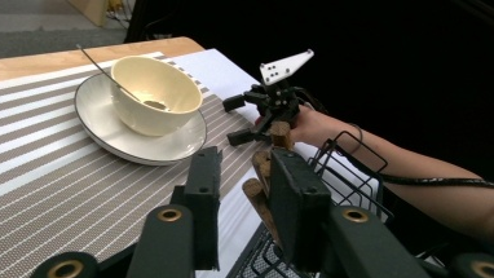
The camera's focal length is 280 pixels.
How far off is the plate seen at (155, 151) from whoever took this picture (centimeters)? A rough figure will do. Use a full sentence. The plate seen at (155, 151) appears at a camera distance of 37 centimeters.
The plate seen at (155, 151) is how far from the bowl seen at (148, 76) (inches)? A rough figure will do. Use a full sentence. The 3D distance between the bowl seen at (148, 76) and the plate seen at (155, 151) comes to 5 inches.
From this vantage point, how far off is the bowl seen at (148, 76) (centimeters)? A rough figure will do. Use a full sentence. The estimated depth of the bowl seen at (148, 76) from the camera is 40 centimeters.
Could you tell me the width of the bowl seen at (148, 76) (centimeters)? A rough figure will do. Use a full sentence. The width across the bowl seen at (148, 76) works out to 12 centimeters.
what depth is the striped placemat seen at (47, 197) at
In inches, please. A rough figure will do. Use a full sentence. The striped placemat seen at (47, 197) appears at a camera distance of 11 inches.
